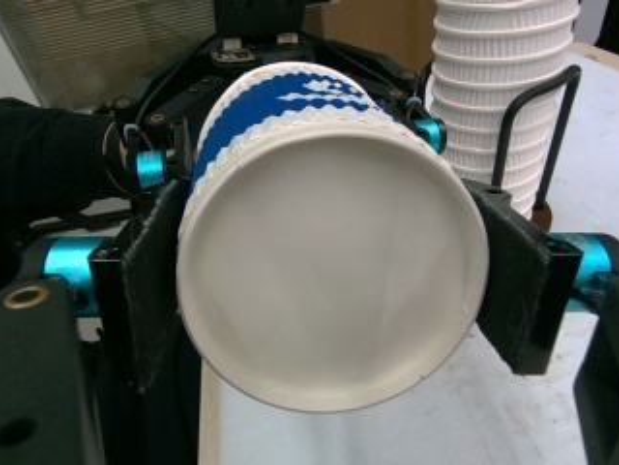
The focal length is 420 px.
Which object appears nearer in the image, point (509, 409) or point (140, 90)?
point (140, 90)

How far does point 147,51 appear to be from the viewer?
2454mm

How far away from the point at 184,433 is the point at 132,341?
0.827ft

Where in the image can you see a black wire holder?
(505,130)

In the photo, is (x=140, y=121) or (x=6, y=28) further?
(x=6, y=28)

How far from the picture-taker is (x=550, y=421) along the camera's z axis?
22.8cm

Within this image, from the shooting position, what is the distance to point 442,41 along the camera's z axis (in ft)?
0.87

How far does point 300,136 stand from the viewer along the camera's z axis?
0.07 meters

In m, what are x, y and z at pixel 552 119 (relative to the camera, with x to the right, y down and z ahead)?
(0.157, -0.074, 0.282)

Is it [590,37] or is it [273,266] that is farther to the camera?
[590,37]

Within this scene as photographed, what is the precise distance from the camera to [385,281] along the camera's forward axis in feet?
0.28

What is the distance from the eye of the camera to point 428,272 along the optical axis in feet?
0.28

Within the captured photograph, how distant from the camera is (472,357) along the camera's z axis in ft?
0.86

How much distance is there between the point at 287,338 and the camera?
87 millimetres

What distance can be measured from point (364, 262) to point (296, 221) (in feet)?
0.05

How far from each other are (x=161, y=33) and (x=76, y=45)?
0.48 meters

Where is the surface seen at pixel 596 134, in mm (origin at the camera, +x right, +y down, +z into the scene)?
(287, -98, 438)

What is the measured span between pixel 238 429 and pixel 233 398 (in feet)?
0.07
